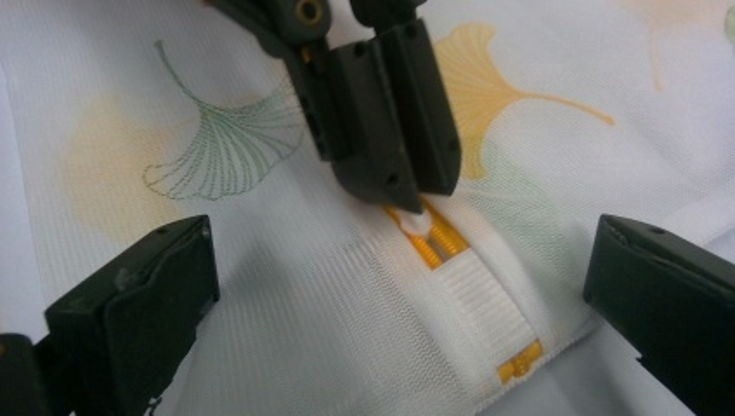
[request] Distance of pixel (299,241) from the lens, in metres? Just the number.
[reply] 0.099
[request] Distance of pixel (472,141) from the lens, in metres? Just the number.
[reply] 0.111
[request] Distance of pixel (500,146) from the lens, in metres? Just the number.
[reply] 0.111
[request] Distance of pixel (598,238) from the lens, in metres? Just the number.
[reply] 0.078
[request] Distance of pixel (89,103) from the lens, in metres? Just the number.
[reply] 0.119
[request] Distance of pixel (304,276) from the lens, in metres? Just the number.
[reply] 0.095
